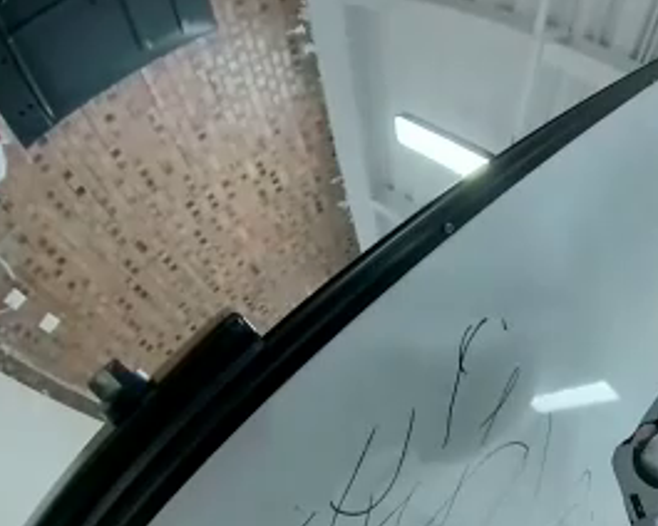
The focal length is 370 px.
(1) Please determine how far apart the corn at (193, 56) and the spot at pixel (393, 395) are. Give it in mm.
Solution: no corn in view
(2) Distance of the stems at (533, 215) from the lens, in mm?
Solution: not in this picture
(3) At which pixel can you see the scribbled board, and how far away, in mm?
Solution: (445, 485), 217 millimeters
